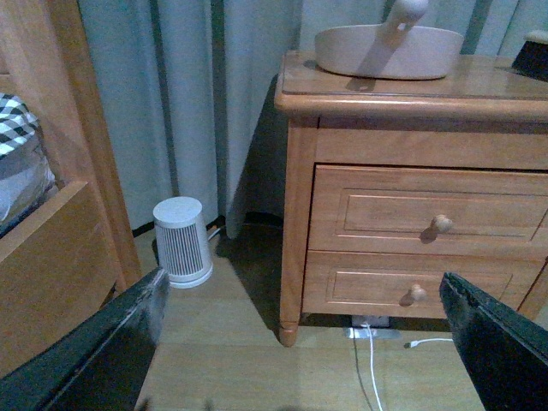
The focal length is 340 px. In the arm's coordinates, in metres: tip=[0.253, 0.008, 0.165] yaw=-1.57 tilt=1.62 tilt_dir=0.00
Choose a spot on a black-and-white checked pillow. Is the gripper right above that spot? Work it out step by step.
Black-and-white checked pillow: at (17, 128)
Where the gripper would land: below the image
Error right in the image ~ -0.285 m
Error up in the image ~ 0.290 m
Image right, in the arm's axes = (cos(yaw), sin(yaw)) = (cos(-1.57), sin(-1.57)) = (0.001, -1.000)
Image up, in the arm's axes = (-sin(yaw), cos(yaw)) = (1.000, 0.001)
Move = error right * image right + error up * image up = -0.285 * (0.001, -1.000) + 0.290 * (1.000, 0.001) = (0.290, 0.285) m
New position = tip + move = (0.253, 0.008) + (0.290, 0.285) = (0.543, 0.293) m
Distance to move = sqrt(0.290**2 + 0.285**2) = 0.407 m
Lined up (within 0.02 m)? 0.407 >= 0.02, so no
